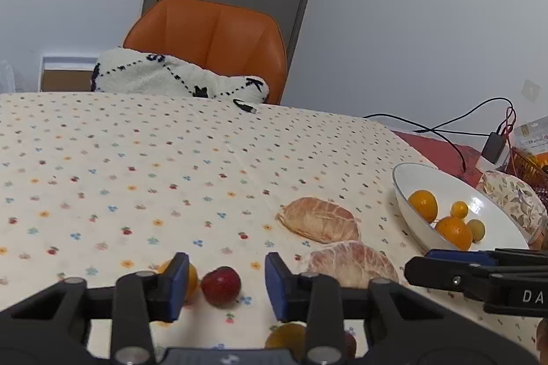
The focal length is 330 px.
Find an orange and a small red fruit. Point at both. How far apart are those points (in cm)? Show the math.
Orange: at (448, 227), depth ≈ 26.2 cm
Small red fruit: at (221, 284), depth ≈ 18.5 cm
Gap in the image plane ≈ 21.6 cm
Depth gap = 26.2 − 18.5 = 7.7 cm
Total distance = √(gap in the image plane² + depth gap²) = √(21.6² + 7.7²) = 22.9 cm
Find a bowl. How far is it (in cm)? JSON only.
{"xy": [412, 177], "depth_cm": 36.4}
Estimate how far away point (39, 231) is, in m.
0.205
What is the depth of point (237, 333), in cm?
17.7
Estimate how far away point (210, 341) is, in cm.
16.9
